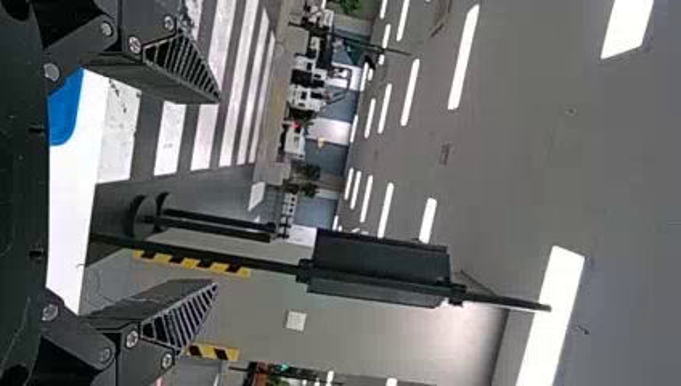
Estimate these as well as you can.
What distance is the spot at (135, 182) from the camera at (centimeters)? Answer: I'd say 210.6 centimeters.
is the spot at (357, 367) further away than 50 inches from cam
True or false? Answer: True
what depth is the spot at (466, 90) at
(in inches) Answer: The depth is 153.8 inches.
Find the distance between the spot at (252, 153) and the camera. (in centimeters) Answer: About 568.2 centimeters from the camera.
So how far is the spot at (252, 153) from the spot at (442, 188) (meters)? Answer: About 3.125 meters, straight-line.
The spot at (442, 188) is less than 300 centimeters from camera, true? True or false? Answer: False
